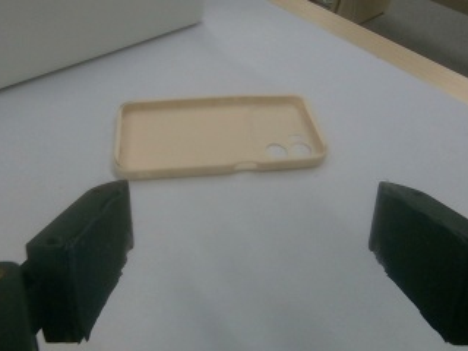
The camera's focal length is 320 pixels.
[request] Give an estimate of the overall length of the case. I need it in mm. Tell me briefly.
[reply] Somewhere around 169 mm.
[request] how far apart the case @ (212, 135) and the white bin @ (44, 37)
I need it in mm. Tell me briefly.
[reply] 175 mm or so.
